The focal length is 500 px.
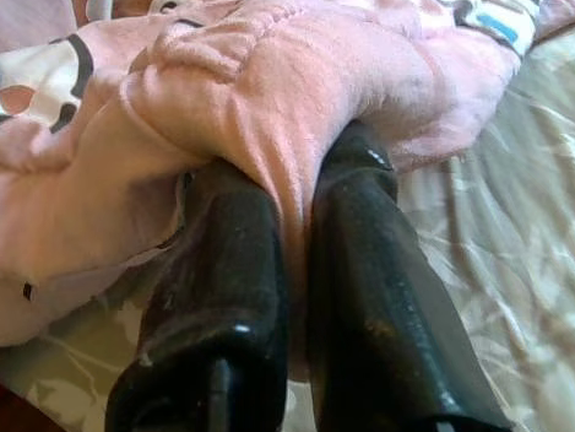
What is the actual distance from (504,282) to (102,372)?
0.28 metres

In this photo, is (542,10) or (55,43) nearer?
(55,43)

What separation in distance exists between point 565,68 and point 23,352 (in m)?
0.48

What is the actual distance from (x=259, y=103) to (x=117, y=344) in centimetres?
29.1

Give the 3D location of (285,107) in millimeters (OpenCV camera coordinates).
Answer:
(-1, -16, 73)

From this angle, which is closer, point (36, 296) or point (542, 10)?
point (36, 296)

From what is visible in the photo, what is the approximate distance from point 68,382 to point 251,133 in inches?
12.86

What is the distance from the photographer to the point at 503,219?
1.161ft

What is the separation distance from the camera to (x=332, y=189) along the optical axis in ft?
0.22

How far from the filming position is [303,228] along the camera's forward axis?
0.219ft

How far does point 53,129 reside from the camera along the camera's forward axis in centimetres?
30.1

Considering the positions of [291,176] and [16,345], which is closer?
[291,176]

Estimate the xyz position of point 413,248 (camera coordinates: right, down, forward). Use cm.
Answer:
(1.6, 0.4, 6.3)

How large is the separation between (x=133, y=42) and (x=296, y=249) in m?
0.33

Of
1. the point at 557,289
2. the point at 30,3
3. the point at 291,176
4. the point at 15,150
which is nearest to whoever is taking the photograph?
the point at 291,176

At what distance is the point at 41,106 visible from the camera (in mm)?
307

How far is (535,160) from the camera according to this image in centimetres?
37.4

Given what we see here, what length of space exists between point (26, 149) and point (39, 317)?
0.11m

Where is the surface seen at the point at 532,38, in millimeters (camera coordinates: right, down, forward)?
(204, -148, 407)

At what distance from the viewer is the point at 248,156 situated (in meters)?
0.07

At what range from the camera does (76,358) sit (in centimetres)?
32.9

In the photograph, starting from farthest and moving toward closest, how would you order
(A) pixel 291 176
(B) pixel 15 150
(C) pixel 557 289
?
(C) pixel 557 289 → (B) pixel 15 150 → (A) pixel 291 176

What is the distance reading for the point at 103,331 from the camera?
1.071 feet
